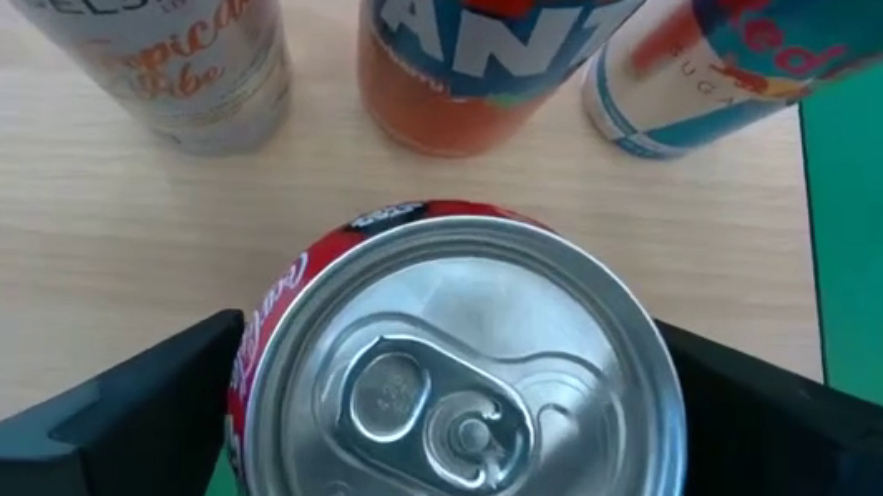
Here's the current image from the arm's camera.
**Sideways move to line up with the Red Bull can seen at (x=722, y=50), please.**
7.5 cm right

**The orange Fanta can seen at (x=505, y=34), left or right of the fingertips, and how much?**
1.3 cm right

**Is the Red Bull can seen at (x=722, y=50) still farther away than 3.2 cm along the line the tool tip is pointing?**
yes

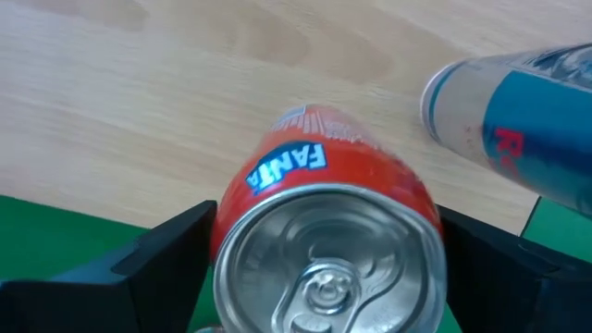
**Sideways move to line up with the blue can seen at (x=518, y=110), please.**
6.2 cm right

